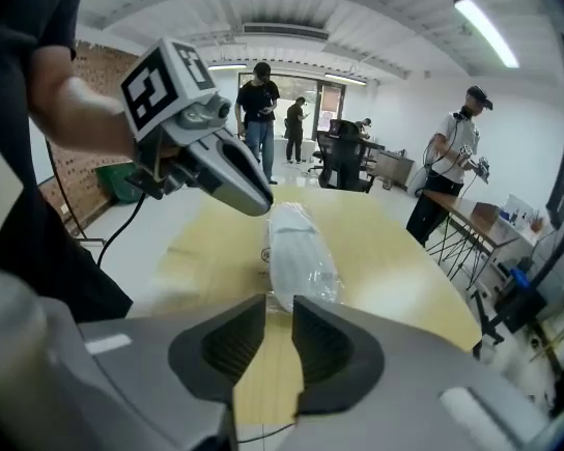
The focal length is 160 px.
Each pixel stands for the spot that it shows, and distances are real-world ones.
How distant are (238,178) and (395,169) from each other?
3933 mm

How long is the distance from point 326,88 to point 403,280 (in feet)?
17.936

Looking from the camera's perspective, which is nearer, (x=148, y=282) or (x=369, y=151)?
(x=148, y=282)

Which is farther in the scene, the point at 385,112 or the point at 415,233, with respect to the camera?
the point at 385,112

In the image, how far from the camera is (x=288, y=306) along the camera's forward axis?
0.200 meters

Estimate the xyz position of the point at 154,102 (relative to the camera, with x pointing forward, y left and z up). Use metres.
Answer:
(0.081, 0.099, 0.094)

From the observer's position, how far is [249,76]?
3261 millimetres

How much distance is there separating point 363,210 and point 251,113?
2268mm

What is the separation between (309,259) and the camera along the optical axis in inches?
10.14

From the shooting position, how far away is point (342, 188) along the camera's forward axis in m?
1.517

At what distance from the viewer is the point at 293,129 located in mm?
3380

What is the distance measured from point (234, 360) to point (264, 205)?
0.144m

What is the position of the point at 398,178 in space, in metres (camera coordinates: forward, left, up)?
(2.988, -2.649, 1.039)

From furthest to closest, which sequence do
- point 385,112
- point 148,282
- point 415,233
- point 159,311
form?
point 385,112 > point 415,233 > point 148,282 > point 159,311

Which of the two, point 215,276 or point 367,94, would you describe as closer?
point 215,276

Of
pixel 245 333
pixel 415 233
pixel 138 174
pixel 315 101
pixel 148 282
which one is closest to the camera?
pixel 245 333

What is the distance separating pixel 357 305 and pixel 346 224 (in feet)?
0.797

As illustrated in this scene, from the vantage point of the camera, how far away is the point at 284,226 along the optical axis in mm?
325

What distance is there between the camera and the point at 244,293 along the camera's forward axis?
0.228 metres

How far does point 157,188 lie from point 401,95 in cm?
491.5

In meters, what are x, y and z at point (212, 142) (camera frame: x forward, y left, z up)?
(0.140, 0.072, 0.084)

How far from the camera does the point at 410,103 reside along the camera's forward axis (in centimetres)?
237.4

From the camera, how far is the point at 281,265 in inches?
9.65
